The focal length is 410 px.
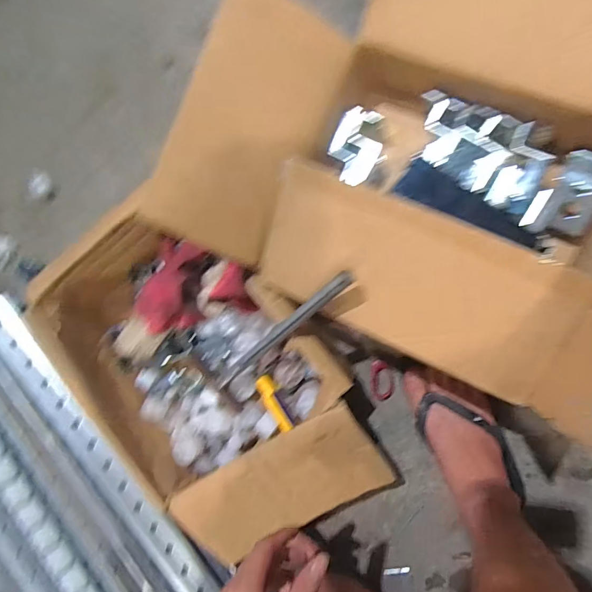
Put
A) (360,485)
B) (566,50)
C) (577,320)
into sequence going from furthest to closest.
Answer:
(360,485) → (566,50) → (577,320)

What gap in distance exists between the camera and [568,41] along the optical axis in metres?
0.390

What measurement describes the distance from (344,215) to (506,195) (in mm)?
176

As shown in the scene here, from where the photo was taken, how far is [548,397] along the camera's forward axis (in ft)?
1.175

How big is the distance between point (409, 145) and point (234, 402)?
0.418m

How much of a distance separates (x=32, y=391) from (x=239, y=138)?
46.2 cm

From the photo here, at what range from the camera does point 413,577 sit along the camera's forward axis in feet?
1.852

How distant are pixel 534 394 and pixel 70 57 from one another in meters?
0.807

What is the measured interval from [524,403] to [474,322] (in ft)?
0.295

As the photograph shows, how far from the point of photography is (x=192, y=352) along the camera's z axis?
0.605 meters

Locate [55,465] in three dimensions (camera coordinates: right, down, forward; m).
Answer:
(-0.330, 0.236, 0.586)

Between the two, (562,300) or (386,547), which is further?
(386,547)

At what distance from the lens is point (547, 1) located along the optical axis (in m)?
0.393

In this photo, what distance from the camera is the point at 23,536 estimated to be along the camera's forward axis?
1.938 feet

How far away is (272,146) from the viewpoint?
0.471m

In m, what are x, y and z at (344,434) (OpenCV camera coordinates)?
(0.059, 0.167, 0.485)

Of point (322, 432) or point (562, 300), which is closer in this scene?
point (562, 300)

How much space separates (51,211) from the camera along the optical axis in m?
0.729

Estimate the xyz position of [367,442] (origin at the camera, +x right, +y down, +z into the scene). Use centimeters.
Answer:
(8.8, 18.0, 48.8)

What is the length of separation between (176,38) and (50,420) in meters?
0.600

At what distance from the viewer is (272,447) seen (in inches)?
19.69

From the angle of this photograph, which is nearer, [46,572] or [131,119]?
[46,572]

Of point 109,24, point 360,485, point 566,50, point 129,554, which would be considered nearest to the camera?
point 566,50
